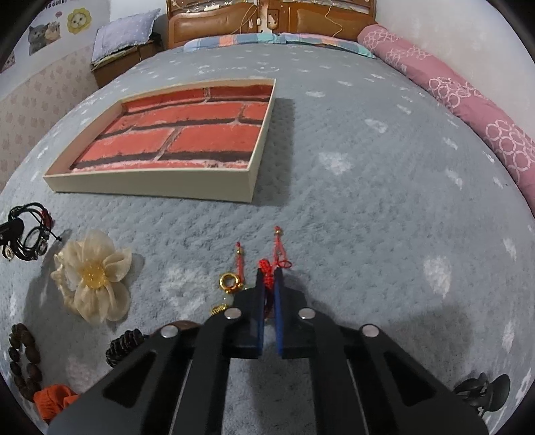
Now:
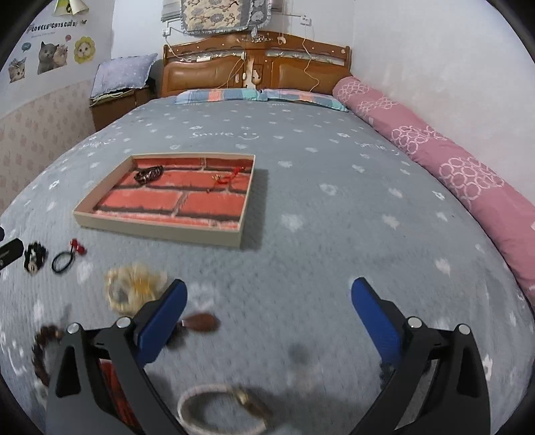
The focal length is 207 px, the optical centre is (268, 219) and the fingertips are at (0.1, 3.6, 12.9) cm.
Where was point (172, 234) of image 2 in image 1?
[149, 185]
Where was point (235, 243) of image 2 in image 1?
[245, 195]
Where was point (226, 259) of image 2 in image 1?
[229, 221]
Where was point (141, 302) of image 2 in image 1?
[93, 301]
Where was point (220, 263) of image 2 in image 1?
[218, 229]
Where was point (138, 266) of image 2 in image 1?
[89, 239]
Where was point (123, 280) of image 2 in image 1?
[68, 264]
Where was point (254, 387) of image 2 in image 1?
out of view
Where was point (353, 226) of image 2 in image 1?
[417, 178]
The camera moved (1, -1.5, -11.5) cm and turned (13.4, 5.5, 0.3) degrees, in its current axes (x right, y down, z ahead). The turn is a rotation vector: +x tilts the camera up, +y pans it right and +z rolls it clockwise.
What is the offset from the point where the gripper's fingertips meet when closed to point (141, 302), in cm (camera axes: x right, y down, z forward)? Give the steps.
Match in image 1: (93, 301)
Lens distortion: too large to triangulate
Estimated depth: about 18.5 cm
Right of the camera: about -14.1 cm
Down from the camera: about 9.3 cm
From the fingertips = (right, down, depth) - fingertips = (-14.1, 9.3, 18.5) - (0.1, 3.6, 12.9) = (-14.2, 5.7, 5.6) cm
Is that point where the fingertips would close? no
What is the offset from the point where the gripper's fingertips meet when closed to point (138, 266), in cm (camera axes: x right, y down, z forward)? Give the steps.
Match in image 1: (89, 239)
Lens distortion: too large to triangulate
Estimated depth: about 20.5 cm
Right of the camera: about -15.3 cm
Down from the camera: about 5.5 cm
From the fingertips = (right, down, depth) - fingertips = (-15.3, 5.5, 20.5) - (0.1, 3.6, 12.9) = (-15.4, 1.9, 7.6) cm
Is that point where the fingertips would close? no
